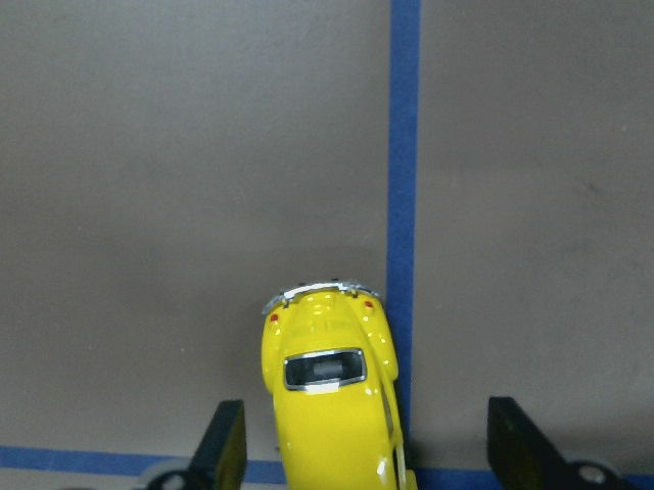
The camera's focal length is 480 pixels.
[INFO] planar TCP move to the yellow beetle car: 1.2 cm left, 2.4 cm up.
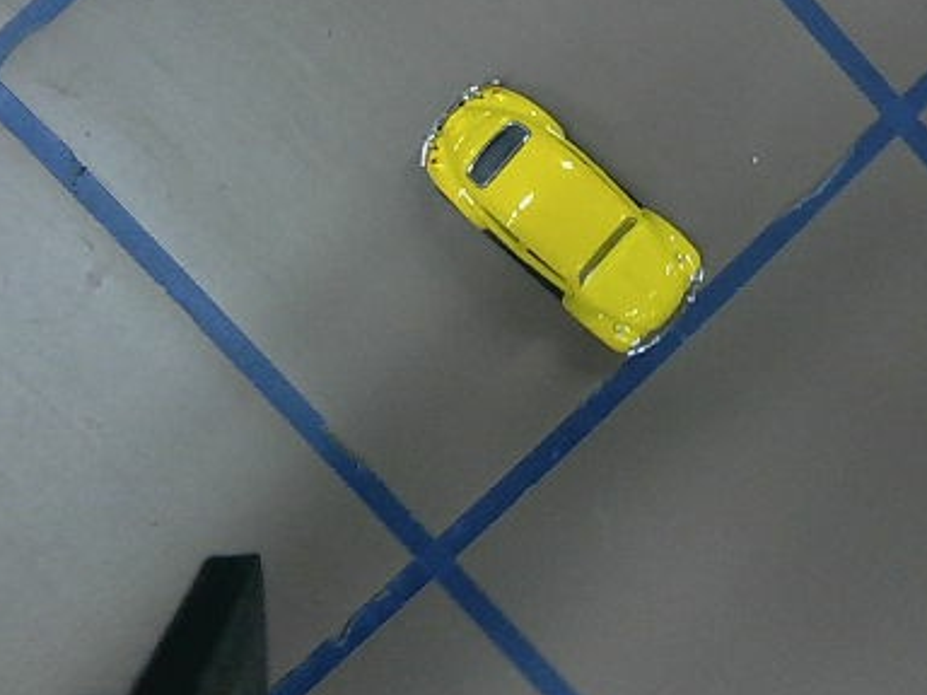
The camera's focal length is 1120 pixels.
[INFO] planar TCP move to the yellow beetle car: 2.6 cm right, 0.2 cm up.
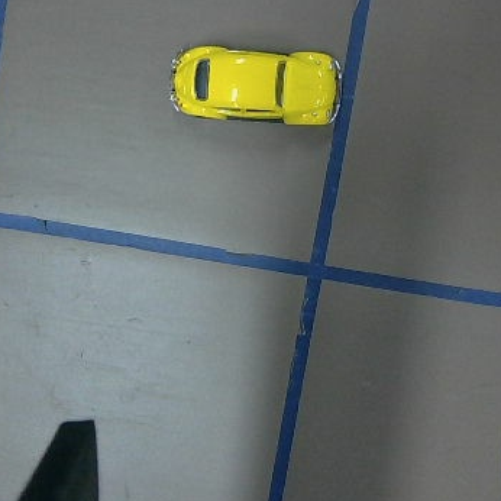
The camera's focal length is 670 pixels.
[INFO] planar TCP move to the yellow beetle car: 3.0 cm left, 9.8 cm up.
